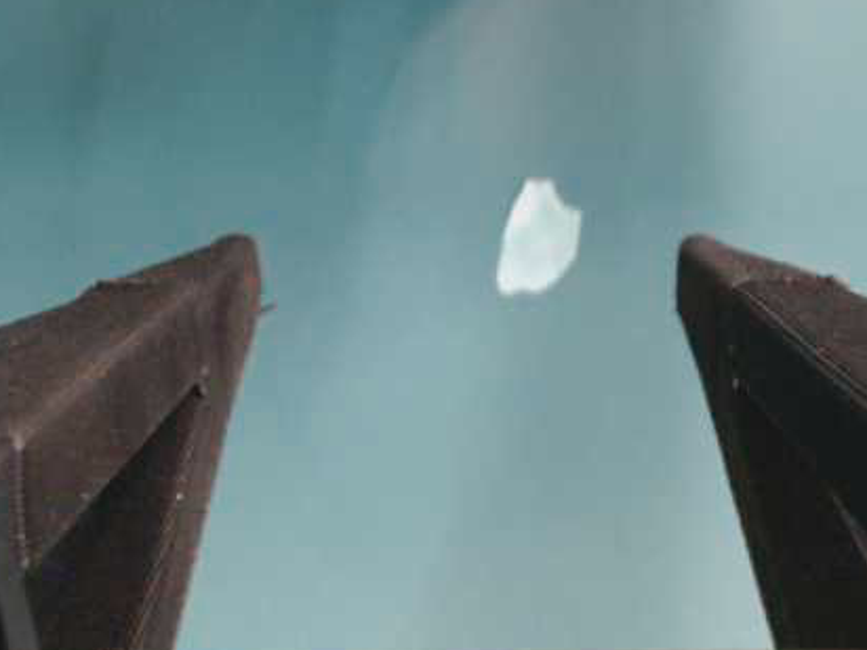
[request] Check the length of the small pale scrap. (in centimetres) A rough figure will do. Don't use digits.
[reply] Two centimetres.
